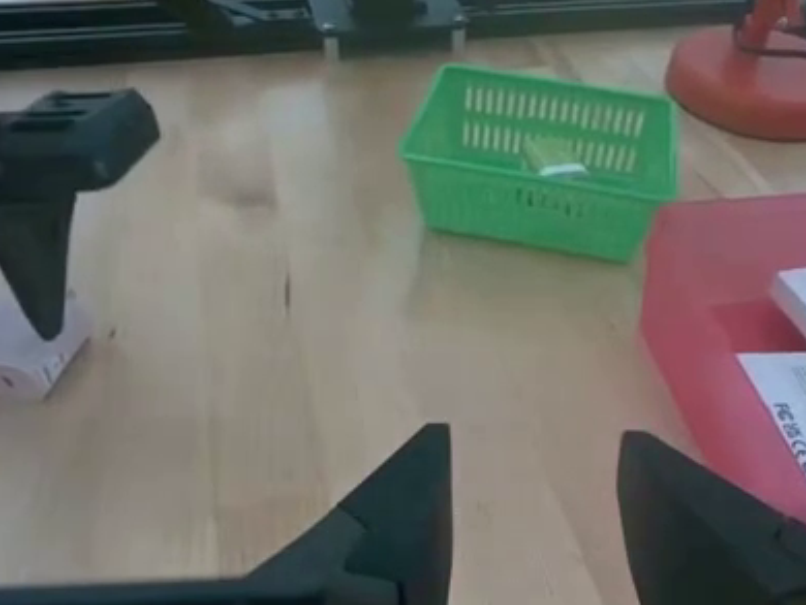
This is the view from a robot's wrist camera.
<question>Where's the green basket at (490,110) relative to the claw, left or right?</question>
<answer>left</answer>
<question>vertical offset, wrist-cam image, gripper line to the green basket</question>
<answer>54 millimeters up</answer>
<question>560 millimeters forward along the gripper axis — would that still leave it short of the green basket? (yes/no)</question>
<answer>no</answer>
